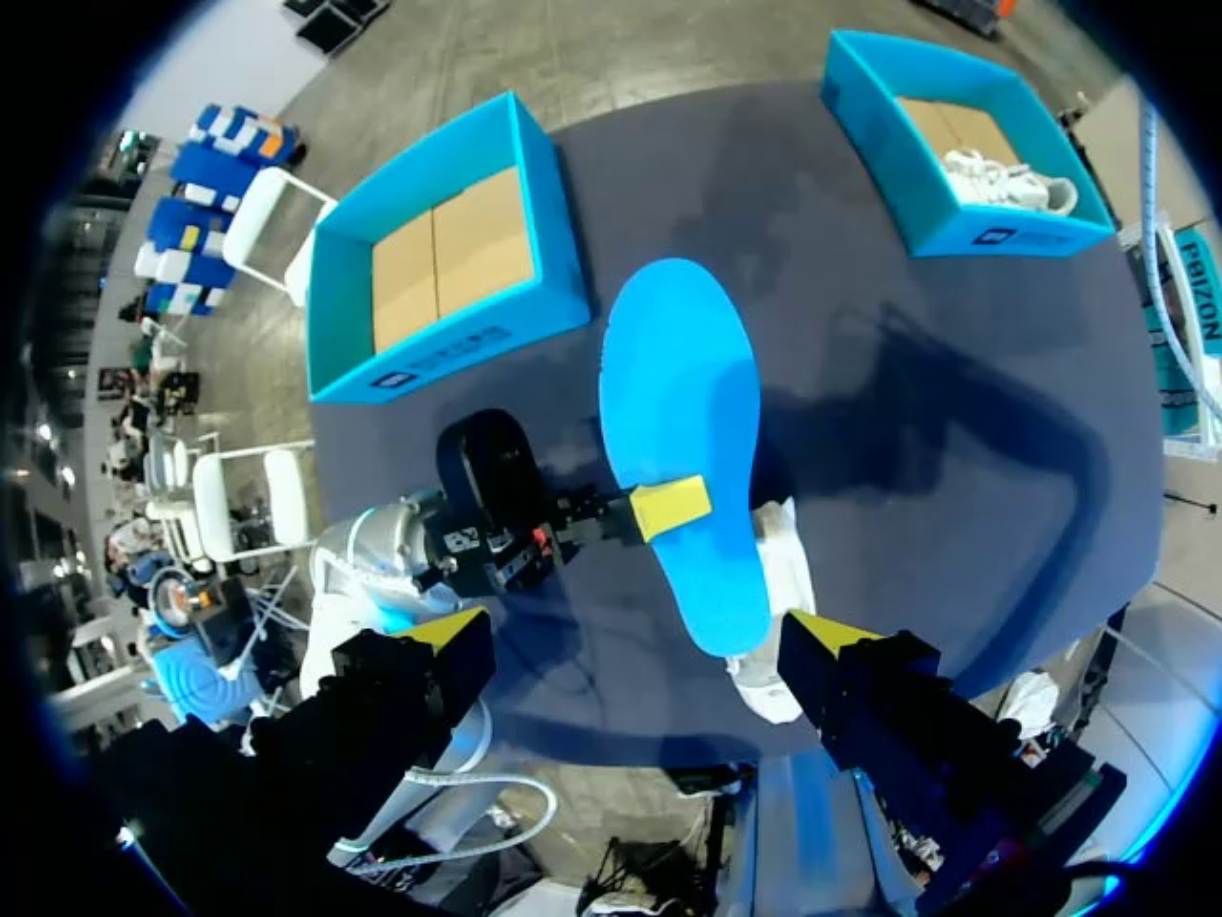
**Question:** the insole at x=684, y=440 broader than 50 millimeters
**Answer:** yes

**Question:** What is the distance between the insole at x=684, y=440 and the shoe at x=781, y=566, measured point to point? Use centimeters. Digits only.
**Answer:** 22.6

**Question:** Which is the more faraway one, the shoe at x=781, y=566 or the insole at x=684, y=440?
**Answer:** shoe

